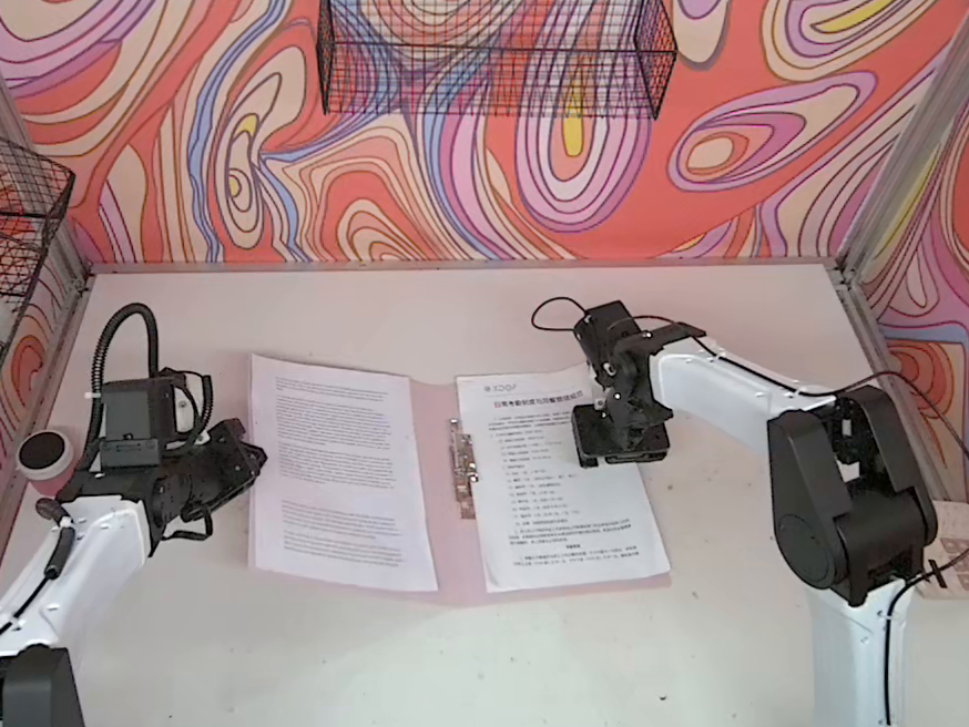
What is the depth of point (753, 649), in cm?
87.8
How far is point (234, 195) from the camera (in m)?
1.178
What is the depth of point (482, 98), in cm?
108.7
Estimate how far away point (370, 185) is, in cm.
117.1
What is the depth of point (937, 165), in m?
1.090
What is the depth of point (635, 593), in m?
0.905
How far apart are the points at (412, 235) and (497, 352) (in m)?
0.246
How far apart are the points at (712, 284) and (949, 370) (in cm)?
34.1
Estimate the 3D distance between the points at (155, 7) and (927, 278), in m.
1.065
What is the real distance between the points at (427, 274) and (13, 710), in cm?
92.2
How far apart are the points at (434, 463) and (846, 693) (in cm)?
50.9
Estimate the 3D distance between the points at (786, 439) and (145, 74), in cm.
87.7
